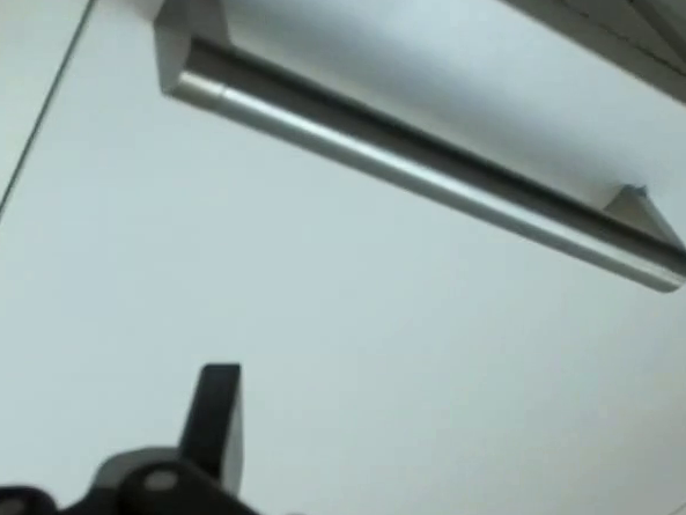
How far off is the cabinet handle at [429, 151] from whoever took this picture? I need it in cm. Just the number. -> 20.8
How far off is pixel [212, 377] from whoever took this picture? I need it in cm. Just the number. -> 14.2
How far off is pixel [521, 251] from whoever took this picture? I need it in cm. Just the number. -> 28.8
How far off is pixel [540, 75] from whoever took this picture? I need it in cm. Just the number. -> 23.7
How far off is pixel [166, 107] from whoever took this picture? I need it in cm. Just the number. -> 22.0
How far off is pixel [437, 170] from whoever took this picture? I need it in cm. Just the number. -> 20.9
